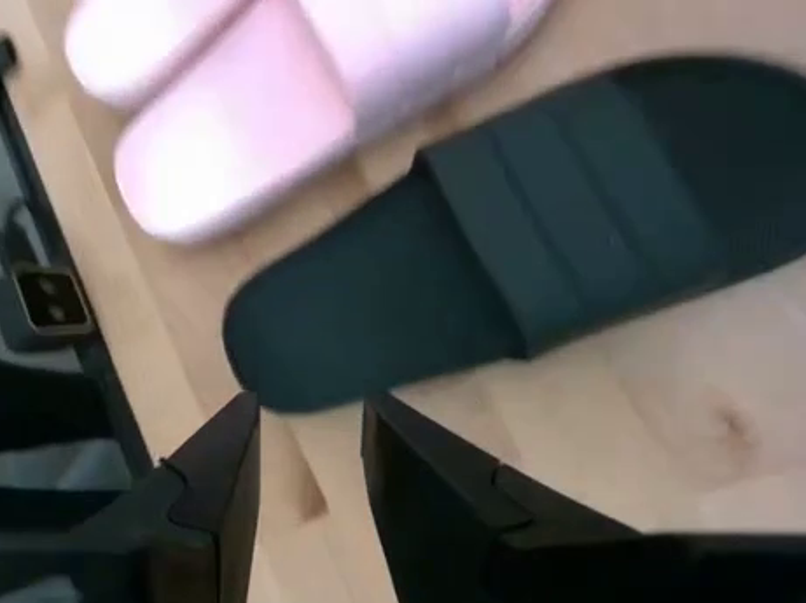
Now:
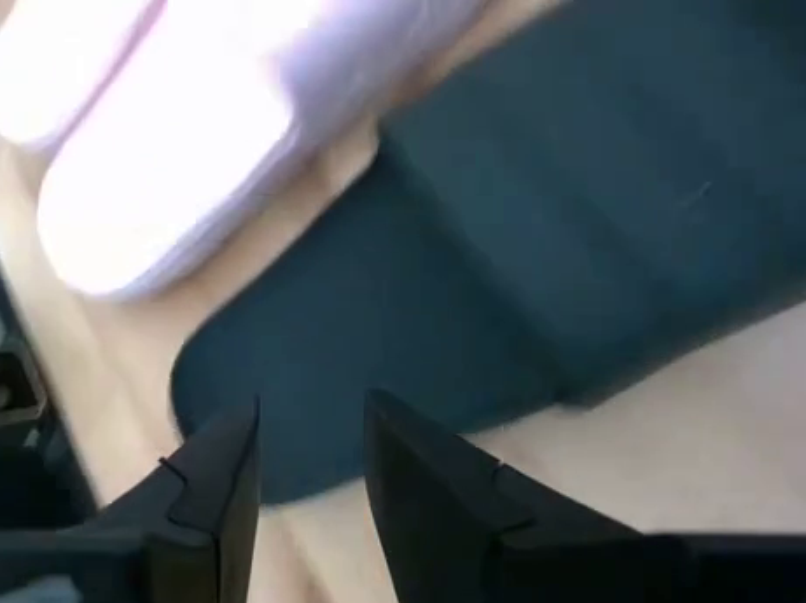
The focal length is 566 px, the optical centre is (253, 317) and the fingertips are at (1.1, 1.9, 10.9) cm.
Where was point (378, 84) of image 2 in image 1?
[412, 112]
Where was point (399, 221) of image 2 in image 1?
[422, 219]
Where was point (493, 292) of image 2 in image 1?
[486, 280]
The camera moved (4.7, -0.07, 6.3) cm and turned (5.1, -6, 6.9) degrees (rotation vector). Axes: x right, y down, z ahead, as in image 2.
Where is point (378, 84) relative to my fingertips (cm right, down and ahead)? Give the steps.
In image 1: (412, 112)
Lens distortion: small
Without the rotation = (412, 112) rotated by (-5.1, 6, -6.9) degrees = (449, 141)
Parallax in x = 449 - 378 = 71 px
Pixels from centre = 449 - 253 = 196 px
Depth = (focal length * move right - pixels from centre * move ahead) / parallax = (566 * 4.7 - 196 * 6.3) / 71 = (2660.2 - 1234.8) / 71 = 1425.4 / 71 = 20.1 cm
Right of the camera = (x - centre x) * depth / focal length = (378 - 253) * 20.1 / 566 = 4.4 cm
Down from the camera = (y - centre y) * depth / focal length = (84 - 317) * 20.1 / 566 = -8.3 cm
Offset = (right, down, depth) - fingertips = (4.4, -8.3, 20.1) - (1.1, 1.9, 10.9) = (3.3, -10.2, 9.2) cm
Between the fingers? no
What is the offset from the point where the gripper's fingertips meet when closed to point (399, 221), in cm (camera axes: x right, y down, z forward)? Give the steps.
In image 1: (422, 219)
Lens distortion: small
Without the rotation = (422, 219) rotated by (-5.1, 6, -6.9) degrees = (476, 244)
Parallax in x = 476 - 399 = 77 px
Pixels from centre = 476 - 253 = 223 px
Depth = (focal length * move right - pixels from centre * move ahead) / parallax = (566 * 4.7 - 223 * 6.3) / 77 = (2660.2 - 1404.9) / 77 = 1255.3 / 77 = 16.3 cm
Right of the camera = (x - centre x) * depth / focal length = (399 - 253) * 16.3 / 566 = 4.2 cm
Down from the camera = (y - centre y) * depth / focal length = (221 - 317) * 16.3 / 566 = -2.8 cm
Offset = (right, down, depth) - fingertips = (4.2, -2.8, 16.3) - (1.1, 1.9, 10.9) = (3.1, -4.7, 5.4) cm
Between the fingers? no
